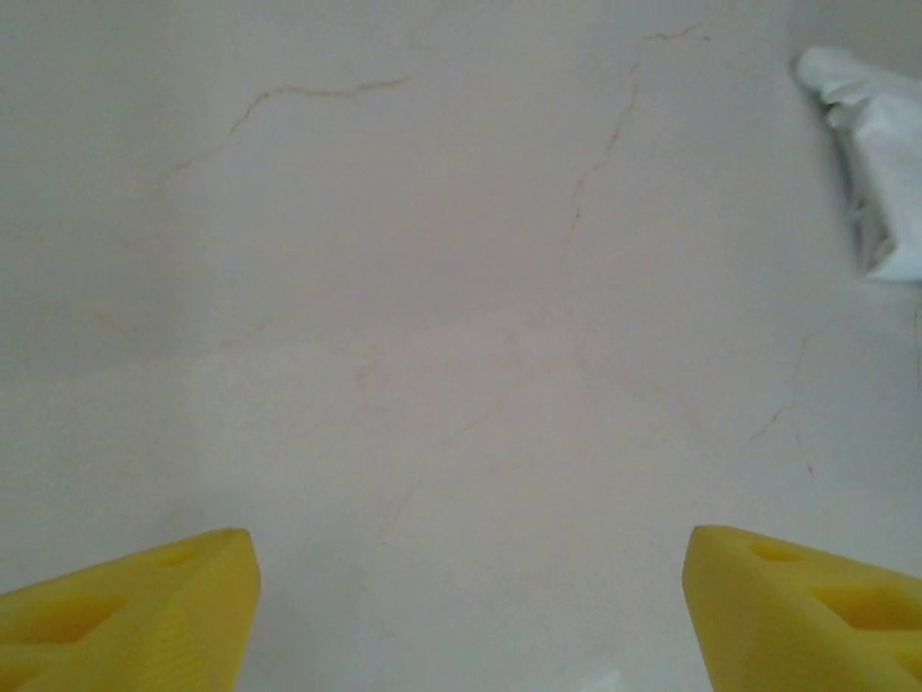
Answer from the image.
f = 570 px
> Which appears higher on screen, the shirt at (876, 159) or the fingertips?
The shirt at (876, 159) is higher in the photo.
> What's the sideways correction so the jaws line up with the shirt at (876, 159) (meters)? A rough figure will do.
Something like 0.28 meters to the right.
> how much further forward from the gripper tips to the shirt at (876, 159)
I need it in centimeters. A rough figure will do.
The shirt at (876, 159) is 33 centimeters ahead.
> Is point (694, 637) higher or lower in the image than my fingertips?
Point (694, 637) is lower in the image.
